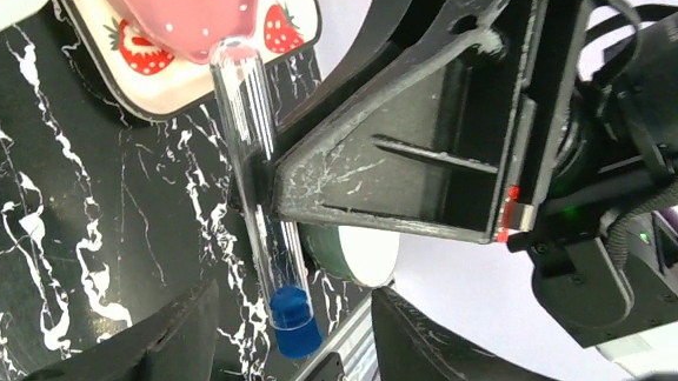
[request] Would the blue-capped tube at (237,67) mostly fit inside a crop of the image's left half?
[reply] yes
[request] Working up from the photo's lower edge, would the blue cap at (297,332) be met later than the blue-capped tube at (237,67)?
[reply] no
